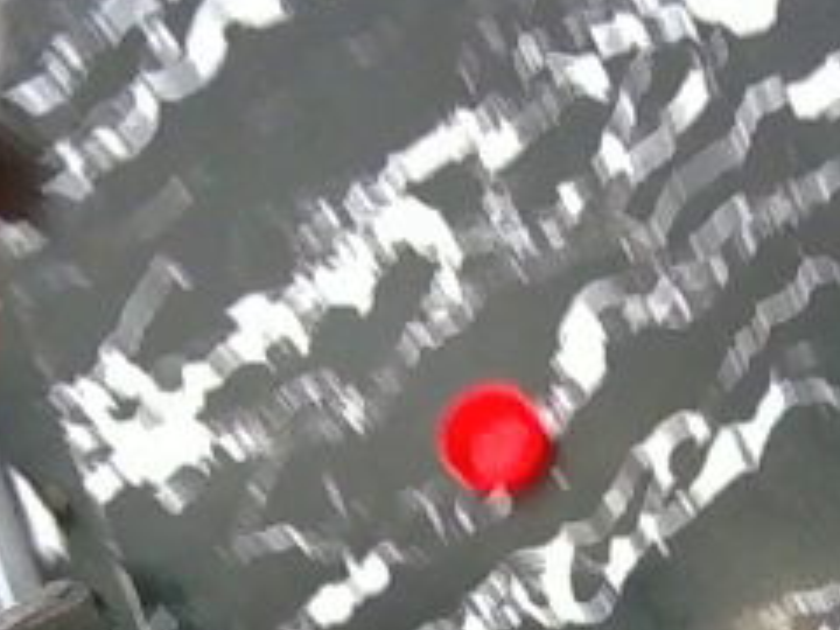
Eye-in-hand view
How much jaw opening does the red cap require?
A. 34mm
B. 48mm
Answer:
A.
